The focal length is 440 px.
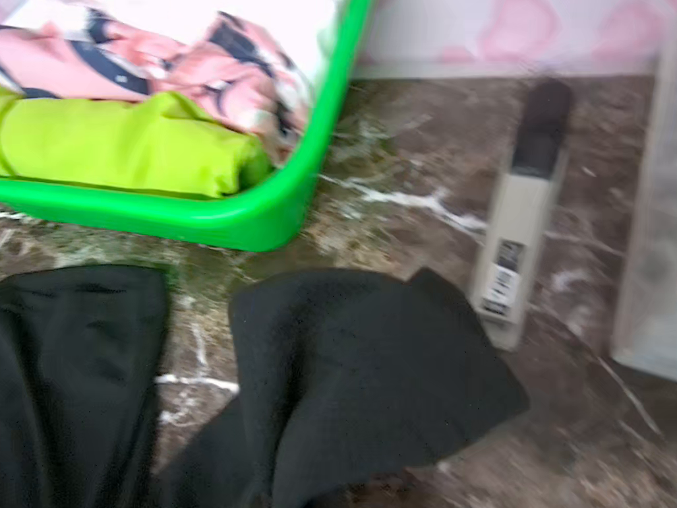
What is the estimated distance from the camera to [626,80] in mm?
369

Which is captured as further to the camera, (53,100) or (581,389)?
(53,100)

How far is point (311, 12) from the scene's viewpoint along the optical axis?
30.2 centimetres

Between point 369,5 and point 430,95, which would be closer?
point 369,5

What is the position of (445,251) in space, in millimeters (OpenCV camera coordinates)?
(71, -1, 324)

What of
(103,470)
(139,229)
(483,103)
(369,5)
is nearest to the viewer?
(103,470)

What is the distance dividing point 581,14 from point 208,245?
340mm

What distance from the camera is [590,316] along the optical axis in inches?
11.36

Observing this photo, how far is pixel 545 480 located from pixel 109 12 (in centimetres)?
41.4

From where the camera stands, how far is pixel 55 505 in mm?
263

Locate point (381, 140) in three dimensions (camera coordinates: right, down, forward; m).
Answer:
(0.032, -0.088, 0.381)

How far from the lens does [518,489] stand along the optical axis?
25.0 cm

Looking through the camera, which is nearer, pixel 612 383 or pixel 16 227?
pixel 612 383

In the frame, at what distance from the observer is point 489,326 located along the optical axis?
281 millimetres

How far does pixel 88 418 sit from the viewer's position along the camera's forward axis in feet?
0.96

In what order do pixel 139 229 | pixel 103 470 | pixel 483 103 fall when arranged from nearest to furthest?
1. pixel 103 470
2. pixel 139 229
3. pixel 483 103

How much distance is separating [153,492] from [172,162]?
19.6 centimetres

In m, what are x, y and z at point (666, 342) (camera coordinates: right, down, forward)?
(0.154, 0.040, 0.239)

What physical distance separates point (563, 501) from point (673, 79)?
258 millimetres

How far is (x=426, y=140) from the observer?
0.37m

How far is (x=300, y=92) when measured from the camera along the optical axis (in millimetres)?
317

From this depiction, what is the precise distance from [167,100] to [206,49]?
4.3cm

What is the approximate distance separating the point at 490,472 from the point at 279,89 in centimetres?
25.6
